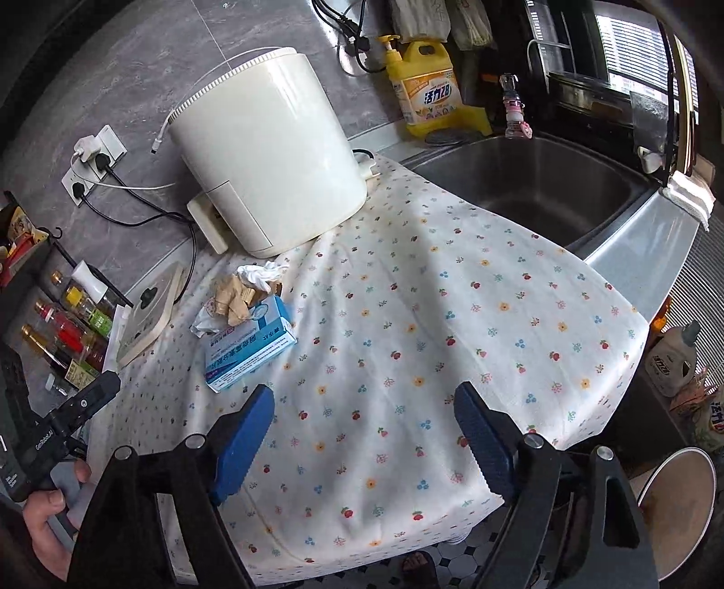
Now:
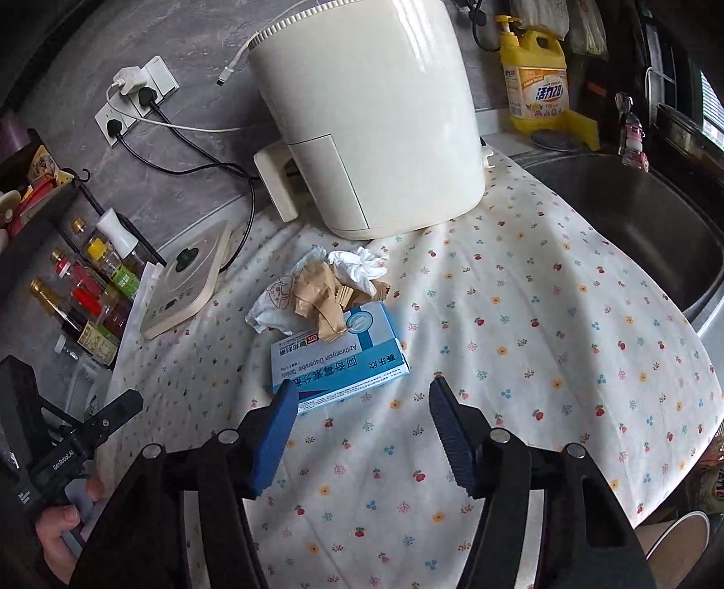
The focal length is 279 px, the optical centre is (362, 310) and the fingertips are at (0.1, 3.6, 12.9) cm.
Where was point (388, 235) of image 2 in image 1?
[289, 248]
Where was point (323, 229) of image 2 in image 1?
[245, 255]
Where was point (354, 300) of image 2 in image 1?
[258, 298]
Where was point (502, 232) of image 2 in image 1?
[377, 225]
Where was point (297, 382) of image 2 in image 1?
[220, 360]
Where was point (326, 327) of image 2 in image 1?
[234, 317]
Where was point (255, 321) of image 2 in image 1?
[196, 329]
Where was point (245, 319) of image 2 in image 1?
[191, 330]
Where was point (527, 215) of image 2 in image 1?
[397, 206]
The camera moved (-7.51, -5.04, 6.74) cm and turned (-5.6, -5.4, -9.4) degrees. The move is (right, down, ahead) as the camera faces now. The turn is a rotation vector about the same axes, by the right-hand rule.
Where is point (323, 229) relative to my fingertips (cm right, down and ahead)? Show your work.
Same point in image 1: (245, 255)
Lens distortion: too large to triangulate
Estimated depth: about 34.0 cm
Right of the camera: about -4.9 cm
Down from the camera: about -10.2 cm
Offset = (right, down, depth) - fingertips = (-4.9, -10.2, 34.0) - (0.1, 3.6, 12.9) = (-5.0, -13.8, 21.1) cm
Would closing now pinch that exact spot? no
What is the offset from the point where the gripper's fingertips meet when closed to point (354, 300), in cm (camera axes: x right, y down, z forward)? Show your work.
Same point in image 1: (258, 298)
Lens distortion: too large to triangulate
Estimated depth: about 23.4 cm
Right of the camera = (x - centre x) * depth / focal length = (354 - 362) * 23.4 / 279 = -0.7 cm
Down from the camera = (y - centre y) * depth / focal length = (300 - 310) * 23.4 / 279 = -0.8 cm
Offset = (right, down, depth) - fingertips = (-0.7, -0.8, 23.4) - (0.1, 3.6, 12.9) = (-0.8, -4.4, 10.5) cm
Would closing now pinch that exact spot? no
